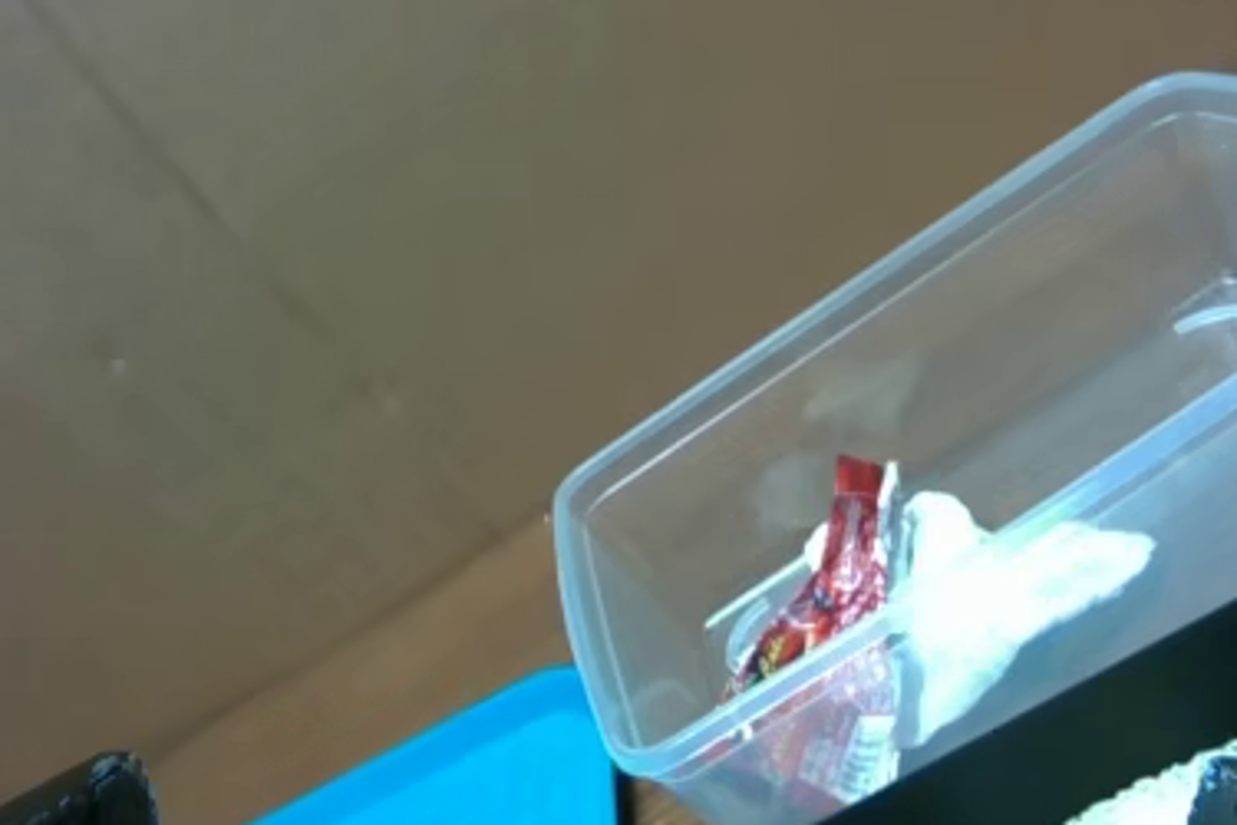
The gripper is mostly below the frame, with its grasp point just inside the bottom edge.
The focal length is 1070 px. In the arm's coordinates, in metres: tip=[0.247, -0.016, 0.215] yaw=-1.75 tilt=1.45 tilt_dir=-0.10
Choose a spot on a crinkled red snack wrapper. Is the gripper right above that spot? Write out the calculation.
Crinkled red snack wrapper: pixel (826, 737)
Spot straight below the gripper: below the picture
Error right in the picture ≈ -0.049 m
Error up in the picture ≈ 0.152 m
Picture right, in the arm's axes = (cos(yaw), sin(yaw)) = (cos(-1.75), sin(-1.75)) = (-0.178, -0.984)
Picture up, in the arm's axes = (-sin(yaw), cos(yaw)) = (0.984, -0.178)
Move = error right × picture right + error up × picture up = -0.049 × (-0.178, -0.984) + 0.152 × (0.984, -0.178) = (0.158, 0.021) m
Goal = tip + move = (0.247, -0.016) + (0.158, 0.021) = (0.405, 0.005) m
Length of the move = √(0.158² + 0.021²) = 0.159 m
Lined up (within 0.02 m)? 0.159 ≥ 0.02, so no
